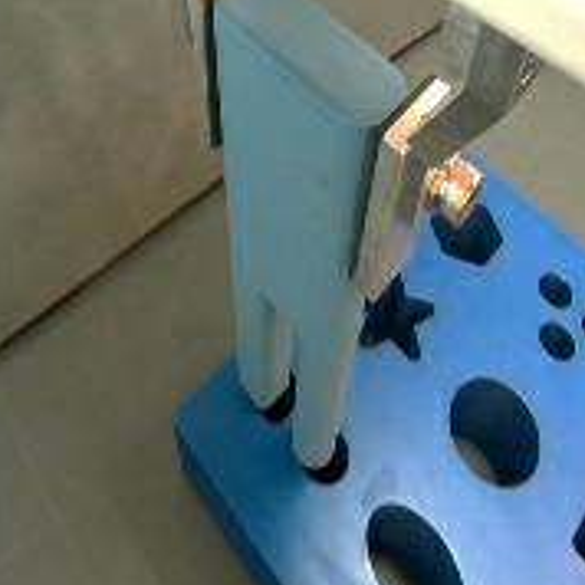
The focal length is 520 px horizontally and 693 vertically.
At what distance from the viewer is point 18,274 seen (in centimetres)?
30.2

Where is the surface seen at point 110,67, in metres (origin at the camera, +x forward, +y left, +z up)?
(0.324, 0.117, 0.109)

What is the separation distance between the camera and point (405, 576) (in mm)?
259

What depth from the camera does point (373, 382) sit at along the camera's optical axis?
0.846ft

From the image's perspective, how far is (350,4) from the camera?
0.44 metres

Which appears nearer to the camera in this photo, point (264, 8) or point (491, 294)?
point (264, 8)

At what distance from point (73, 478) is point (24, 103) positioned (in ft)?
0.55

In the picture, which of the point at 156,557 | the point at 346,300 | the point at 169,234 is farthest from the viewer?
the point at 169,234

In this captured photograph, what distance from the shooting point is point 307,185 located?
13.2 cm

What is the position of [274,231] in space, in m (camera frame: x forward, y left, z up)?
(0.156, 0.006, 0.014)

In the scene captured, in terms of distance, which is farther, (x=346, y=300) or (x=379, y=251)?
(x=346, y=300)

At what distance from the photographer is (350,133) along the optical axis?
0.11m

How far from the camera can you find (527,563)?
223mm

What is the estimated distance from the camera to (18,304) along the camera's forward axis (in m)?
0.30

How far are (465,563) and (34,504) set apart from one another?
214 mm

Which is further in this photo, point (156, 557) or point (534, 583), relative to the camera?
point (156, 557)

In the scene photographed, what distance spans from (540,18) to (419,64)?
432 millimetres

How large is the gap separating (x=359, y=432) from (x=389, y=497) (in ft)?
0.09

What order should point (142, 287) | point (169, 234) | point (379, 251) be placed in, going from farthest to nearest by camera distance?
point (169, 234)
point (142, 287)
point (379, 251)

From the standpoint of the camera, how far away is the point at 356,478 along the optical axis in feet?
0.77

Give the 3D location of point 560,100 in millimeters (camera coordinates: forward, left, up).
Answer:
(459, -234, 127)

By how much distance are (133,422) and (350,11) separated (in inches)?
12.26

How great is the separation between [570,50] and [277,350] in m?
0.16
